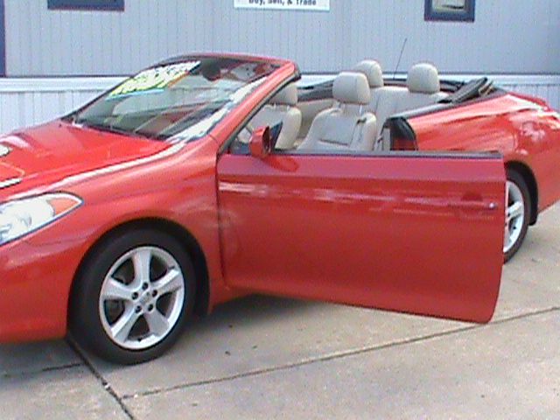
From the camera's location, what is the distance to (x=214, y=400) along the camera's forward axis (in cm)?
406

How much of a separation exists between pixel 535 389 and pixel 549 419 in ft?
1.01

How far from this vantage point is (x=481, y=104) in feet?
20.7

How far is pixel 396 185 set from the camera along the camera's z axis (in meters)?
4.38

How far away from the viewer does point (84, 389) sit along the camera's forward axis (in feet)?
13.6

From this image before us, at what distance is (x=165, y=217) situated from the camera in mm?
4301

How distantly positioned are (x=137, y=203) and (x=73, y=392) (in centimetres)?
95

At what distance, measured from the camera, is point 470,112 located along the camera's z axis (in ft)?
20.1

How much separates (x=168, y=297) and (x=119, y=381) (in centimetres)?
50

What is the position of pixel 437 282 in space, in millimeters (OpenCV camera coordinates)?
(801, 368, 4398)

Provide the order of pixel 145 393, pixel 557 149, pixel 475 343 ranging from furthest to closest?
pixel 557 149, pixel 475 343, pixel 145 393

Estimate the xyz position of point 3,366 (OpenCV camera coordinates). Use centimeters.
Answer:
(-141, 80, 439)

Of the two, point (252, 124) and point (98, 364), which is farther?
point (252, 124)

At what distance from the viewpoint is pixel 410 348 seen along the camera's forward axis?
187 inches

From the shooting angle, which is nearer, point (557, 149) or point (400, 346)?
point (400, 346)

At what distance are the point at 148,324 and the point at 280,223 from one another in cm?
85

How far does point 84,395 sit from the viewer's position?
4086mm

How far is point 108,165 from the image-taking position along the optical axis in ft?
14.1

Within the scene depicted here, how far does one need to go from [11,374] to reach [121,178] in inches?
44.3

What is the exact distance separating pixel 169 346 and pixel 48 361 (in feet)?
2.06

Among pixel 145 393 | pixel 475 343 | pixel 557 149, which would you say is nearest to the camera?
pixel 145 393

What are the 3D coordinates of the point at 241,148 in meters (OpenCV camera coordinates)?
(-0.21, -0.33, 4.61)

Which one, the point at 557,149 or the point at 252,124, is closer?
the point at 252,124
